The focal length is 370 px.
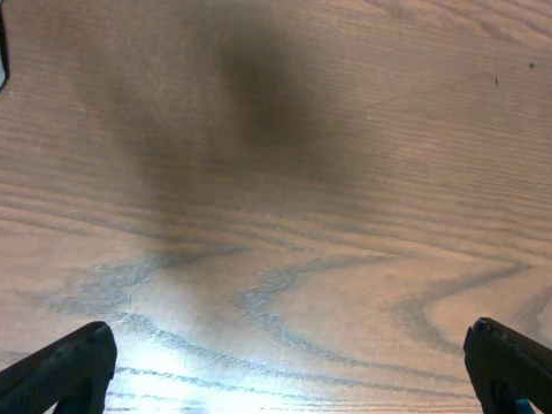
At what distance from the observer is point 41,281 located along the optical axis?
22.3 cm

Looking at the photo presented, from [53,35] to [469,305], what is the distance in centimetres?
33.6

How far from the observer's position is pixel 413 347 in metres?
0.256

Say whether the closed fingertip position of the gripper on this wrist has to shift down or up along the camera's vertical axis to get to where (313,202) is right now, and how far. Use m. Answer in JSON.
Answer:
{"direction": "up", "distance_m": 0.037}

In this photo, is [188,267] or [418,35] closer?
[188,267]

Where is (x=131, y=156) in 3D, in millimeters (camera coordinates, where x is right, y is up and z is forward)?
(-91, 31, 239)

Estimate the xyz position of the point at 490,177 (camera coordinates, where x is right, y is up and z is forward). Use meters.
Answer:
(0.165, 0.023, 0.280)

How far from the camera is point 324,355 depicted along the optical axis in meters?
0.245

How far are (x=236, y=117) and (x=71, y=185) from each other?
110 mm

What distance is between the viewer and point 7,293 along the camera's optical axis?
0.219 meters

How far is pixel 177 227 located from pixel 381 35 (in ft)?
0.668

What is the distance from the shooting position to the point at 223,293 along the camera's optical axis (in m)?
0.239

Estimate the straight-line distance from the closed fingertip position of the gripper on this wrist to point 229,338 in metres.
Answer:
0.153

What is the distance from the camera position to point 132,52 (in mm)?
246

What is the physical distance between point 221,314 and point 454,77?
24.6 centimetres

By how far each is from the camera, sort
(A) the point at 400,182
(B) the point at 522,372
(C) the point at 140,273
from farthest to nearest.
(A) the point at 400,182 > (C) the point at 140,273 > (B) the point at 522,372

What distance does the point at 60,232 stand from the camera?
22.7 cm

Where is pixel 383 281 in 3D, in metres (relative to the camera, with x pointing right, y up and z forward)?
(0.075, -0.052, 0.257)

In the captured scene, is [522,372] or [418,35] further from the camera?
[418,35]

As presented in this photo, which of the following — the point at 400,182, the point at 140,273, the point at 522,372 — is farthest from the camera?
the point at 400,182

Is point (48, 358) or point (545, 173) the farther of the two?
point (545, 173)

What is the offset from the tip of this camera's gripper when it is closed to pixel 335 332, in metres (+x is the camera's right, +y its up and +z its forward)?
(0.037, -0.050, 0.153)

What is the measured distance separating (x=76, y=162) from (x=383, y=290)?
216mm

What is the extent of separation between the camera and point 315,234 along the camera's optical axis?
0.253m

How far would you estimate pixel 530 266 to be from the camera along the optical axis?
0.911ft

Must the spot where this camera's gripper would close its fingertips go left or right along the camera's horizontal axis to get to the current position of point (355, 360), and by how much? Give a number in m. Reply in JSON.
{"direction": "right", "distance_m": 0.051}

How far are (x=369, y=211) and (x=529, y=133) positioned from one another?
0.503 ft
